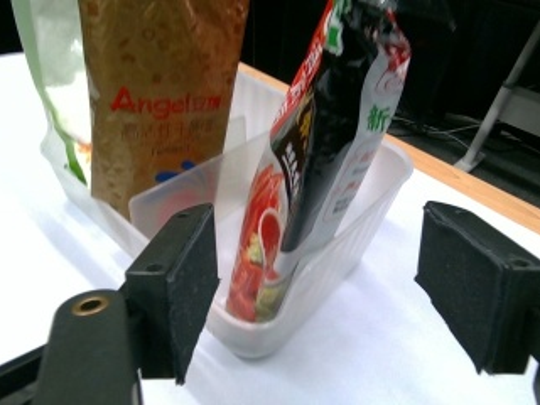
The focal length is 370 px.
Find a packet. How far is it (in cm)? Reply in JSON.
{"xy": [162, 44], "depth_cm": 18.8}
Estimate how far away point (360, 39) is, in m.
0.096
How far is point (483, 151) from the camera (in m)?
1.780
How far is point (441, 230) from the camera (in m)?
0.092
